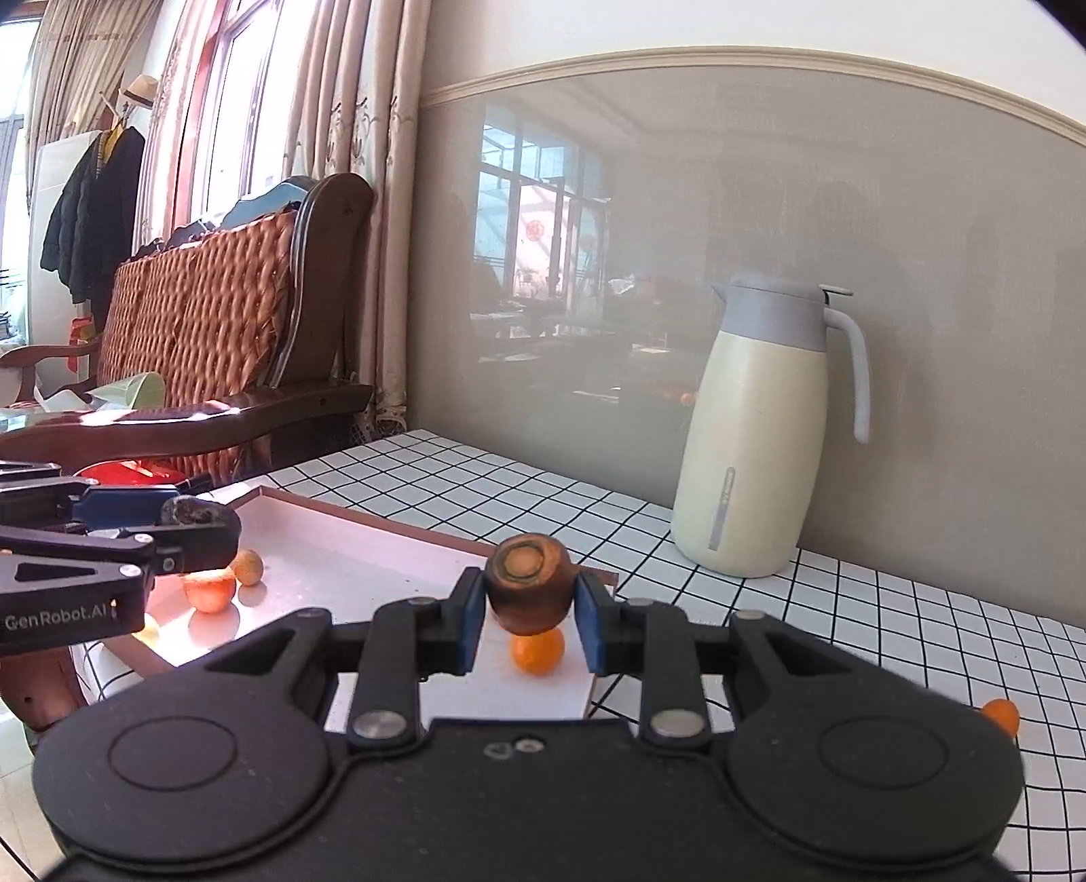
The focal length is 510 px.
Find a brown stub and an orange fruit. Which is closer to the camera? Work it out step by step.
Brown stub: pixel (530, 581), depth ≈ 13.7 cm
Orange fruit: pixel (537, 651), depth ≈ 30.1 cm
Compare the depths: 13.7 < 30.1
Answer: brown stub
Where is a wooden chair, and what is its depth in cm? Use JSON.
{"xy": [203, 326], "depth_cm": 80.5}
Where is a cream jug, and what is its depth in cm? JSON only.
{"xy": [763, 442], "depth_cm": 39.8}
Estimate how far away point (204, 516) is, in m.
0.182
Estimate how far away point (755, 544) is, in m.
0.420
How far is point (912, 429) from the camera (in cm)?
42.3
